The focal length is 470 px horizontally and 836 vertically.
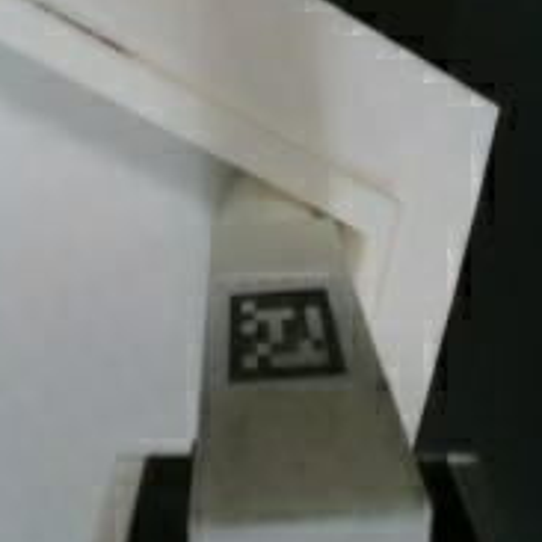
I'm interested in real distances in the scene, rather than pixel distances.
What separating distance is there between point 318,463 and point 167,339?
0.321 ft

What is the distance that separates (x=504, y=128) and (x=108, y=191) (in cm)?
12.6

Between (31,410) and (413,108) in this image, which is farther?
(31,410)

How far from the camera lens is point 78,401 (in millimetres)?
153

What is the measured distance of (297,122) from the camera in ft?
0.385

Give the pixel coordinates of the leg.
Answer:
(288, 362)

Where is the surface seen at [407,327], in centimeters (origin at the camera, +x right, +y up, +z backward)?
(3.9, -0.9, -13.4)

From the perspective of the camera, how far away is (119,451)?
6.25 inches

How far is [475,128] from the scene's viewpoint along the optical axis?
0.408 ft

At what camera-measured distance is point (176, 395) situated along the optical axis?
15.7 cm

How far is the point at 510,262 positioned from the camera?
164 mm

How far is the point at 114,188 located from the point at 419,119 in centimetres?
8.8

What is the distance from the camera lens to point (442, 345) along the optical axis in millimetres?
167

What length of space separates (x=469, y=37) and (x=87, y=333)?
0.131m

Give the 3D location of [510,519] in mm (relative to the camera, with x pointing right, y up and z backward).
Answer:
(94, -55, -187)

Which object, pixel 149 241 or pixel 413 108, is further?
pixel 149 241

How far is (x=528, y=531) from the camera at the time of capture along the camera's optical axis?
0.190 metres
